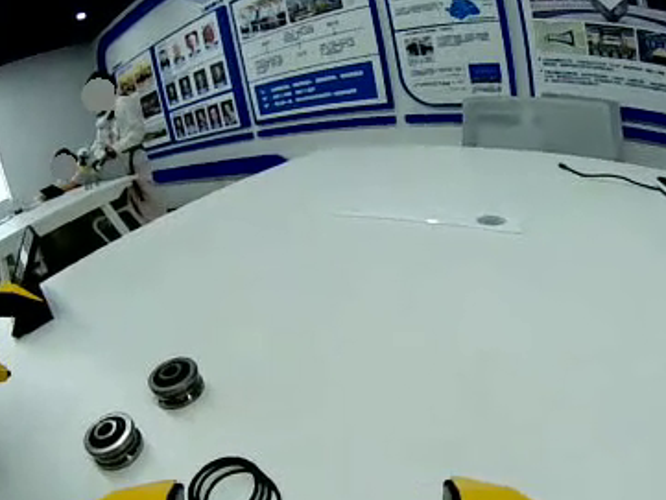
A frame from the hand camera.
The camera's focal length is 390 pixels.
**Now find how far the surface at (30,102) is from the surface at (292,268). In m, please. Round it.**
Somewhere around 4.4 m.

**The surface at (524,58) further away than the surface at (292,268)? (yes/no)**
Yes.

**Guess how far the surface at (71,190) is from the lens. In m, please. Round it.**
Estimated at 2.4 m.

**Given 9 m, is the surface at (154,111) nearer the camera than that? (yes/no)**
Yes.

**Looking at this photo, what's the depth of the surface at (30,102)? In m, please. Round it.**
Somewhere near 3.0 m.

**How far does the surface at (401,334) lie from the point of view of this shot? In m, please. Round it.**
0.3 m or so.

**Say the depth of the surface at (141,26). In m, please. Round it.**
That's 3.1 m.

